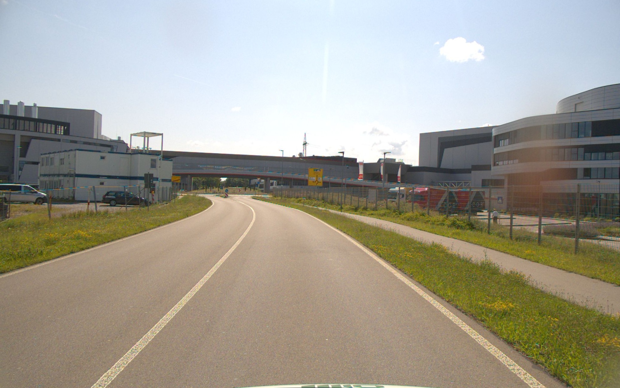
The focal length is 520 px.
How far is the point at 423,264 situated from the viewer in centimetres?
1098

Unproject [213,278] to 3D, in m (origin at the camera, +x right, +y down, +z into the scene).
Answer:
(-1.79, 1.48, 9.17)

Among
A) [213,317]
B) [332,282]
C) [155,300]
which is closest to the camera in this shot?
[213,317]

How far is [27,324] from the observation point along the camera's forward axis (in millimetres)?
5995

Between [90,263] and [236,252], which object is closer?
[90,263]

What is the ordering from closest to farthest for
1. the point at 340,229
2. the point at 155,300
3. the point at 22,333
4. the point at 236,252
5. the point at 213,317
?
the point at 22,333
the point at 213,317
the point at 155,300
the point at 236,252
the point at 340,229

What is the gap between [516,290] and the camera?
8.36m

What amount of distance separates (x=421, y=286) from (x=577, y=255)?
8327 millimetres

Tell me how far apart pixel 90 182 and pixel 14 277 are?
53825 mm

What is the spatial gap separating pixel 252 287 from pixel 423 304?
2.77 m

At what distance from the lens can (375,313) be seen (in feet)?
22.0

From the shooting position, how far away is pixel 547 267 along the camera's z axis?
41.9 feet

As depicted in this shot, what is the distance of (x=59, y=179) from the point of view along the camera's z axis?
63.8 m

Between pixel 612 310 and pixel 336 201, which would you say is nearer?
pixel 612 310

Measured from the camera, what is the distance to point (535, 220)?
18.8m

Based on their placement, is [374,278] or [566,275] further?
[566,275]

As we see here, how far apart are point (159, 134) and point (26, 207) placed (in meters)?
21.4

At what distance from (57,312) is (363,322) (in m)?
3.78

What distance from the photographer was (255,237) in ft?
57.4

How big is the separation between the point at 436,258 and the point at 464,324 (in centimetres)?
696

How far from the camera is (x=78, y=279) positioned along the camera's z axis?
9.08m

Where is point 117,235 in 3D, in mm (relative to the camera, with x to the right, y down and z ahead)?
(-6196, 1334, 16374)

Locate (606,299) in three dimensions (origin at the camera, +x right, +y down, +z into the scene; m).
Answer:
(4.87, 1.73, 8.71)
